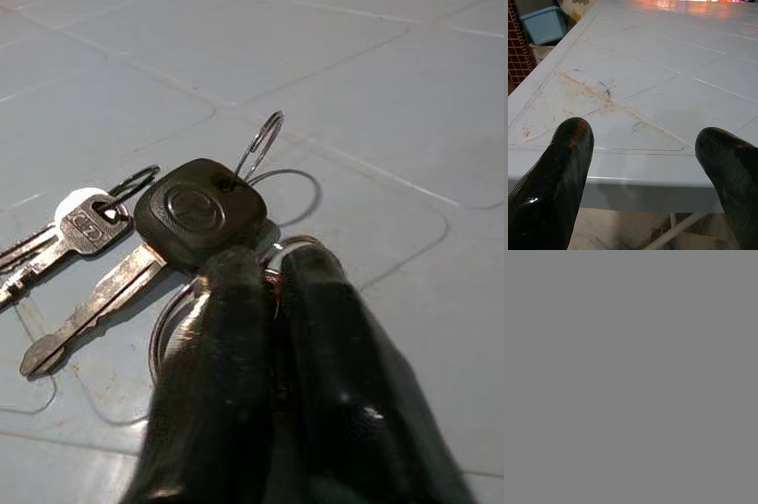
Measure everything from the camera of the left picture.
More than 90 mm between the camera and the black-headed key at (199,212)? (yes/no)
Answer:
Yes
Depth of the point at (157,212) from the viewer?
Answer:
117 mm
whether the point at (58,305) is farther from the viewer than the point at (234,102)
(yes/no)
Answer:
No
Would you say the point at (414,255) lies more than 300 mm from where the camera is? (yes/no)
Answer:
No
From the black-headed key at (199,212), how far is the point at (414,255)?
Answer:
57 mm
Checking: how far is the point at (0,314) from my camera right now?
Answer:
126 mm
